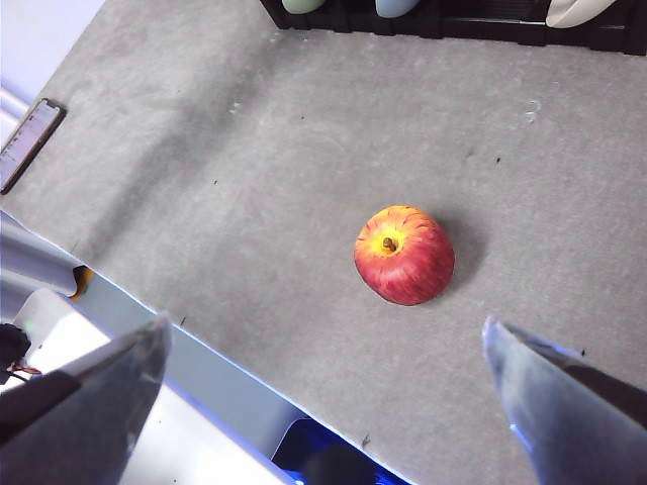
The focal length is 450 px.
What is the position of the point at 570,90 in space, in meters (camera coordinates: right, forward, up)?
(0.200, 0.384, 0.126)

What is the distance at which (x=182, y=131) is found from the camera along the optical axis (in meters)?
0.580

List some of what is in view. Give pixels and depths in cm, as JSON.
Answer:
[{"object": "apple", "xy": [404, 256], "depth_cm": 31.7}]

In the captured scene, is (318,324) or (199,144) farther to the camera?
(199,144)

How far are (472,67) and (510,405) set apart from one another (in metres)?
0.387

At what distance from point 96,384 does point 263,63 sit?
1.760 feet

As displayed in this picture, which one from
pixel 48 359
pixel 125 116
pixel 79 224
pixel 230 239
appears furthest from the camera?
pixel 125 116

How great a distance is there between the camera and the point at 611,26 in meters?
0.365

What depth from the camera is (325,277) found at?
412 mm

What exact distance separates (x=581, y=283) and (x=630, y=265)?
3.3cm

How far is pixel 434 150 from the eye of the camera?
41.6 cm

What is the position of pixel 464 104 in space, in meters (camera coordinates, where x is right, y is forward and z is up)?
(0.122, 0.421, 0.126)

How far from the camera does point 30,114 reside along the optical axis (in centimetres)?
74.0

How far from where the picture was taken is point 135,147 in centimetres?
60.8

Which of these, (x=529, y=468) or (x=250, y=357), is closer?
(x=529, y=468)

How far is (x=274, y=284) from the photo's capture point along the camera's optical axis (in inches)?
16.98

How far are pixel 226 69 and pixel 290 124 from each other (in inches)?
6.20

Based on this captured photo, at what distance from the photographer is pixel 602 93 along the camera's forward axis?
0.371 m
